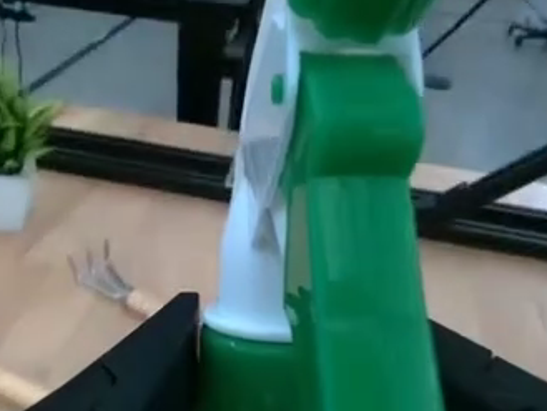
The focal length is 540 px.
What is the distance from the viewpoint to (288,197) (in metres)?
0.075

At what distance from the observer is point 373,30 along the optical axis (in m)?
0.071

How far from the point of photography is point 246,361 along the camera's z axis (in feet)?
0.271

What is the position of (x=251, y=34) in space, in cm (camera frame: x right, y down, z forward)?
(-3.8, -28.3, 89.7)

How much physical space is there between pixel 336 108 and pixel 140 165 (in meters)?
0.572

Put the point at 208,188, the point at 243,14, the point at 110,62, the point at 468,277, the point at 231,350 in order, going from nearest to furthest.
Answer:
the point at 231,350 < the point at 468,277 < the point at 208,188 < the point at 243,14 < the point at 110,62

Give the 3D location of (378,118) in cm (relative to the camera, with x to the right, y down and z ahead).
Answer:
(1.2, -1.0, 6.7)

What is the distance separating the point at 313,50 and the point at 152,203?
0.522 metres

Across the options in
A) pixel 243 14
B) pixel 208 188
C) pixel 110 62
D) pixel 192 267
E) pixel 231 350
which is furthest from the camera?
pixel 110 62

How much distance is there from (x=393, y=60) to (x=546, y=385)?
0.148 ft

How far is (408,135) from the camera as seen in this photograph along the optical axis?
0.066 metres

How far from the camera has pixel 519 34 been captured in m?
4.652

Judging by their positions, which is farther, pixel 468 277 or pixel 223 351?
pixel 468 277

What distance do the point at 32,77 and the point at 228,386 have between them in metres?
3.311

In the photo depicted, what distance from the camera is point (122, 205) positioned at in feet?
1.853

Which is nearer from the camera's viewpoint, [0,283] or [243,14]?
[0,283]

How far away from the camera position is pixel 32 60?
318.1 cm

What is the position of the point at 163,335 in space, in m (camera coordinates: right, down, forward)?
(-0.017, 0.020, 0.082)

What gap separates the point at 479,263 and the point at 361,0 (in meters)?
0.543

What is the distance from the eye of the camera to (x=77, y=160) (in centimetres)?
60.7

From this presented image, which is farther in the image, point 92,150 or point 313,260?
point 92,150

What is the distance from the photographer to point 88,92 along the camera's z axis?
2929mm

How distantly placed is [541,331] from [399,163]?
0.492 metres
